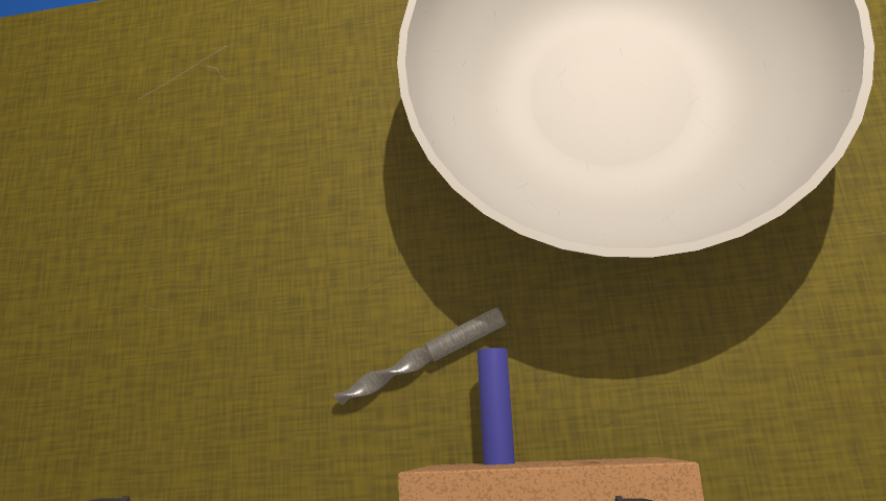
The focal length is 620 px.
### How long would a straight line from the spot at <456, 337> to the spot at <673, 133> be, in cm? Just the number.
12

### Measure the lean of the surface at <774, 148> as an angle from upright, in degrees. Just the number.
45

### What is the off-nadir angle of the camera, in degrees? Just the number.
19

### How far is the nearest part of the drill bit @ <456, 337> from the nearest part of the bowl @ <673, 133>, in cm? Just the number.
3

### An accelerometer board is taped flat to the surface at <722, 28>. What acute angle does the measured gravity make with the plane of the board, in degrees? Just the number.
62

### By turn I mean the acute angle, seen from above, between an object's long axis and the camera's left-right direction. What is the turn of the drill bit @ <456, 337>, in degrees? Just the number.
26

